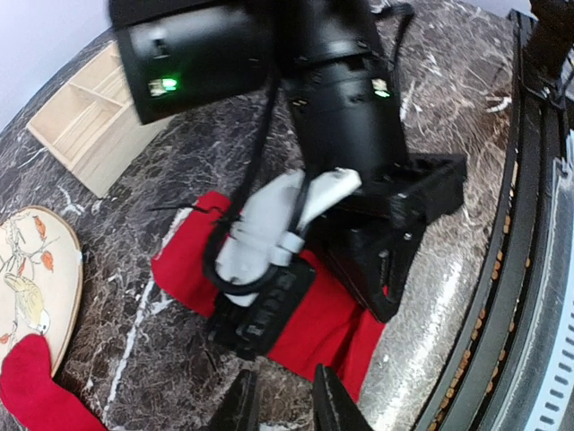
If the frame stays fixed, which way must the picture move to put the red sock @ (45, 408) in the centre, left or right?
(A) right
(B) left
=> (A)
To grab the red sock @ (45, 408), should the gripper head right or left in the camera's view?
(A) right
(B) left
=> (B)
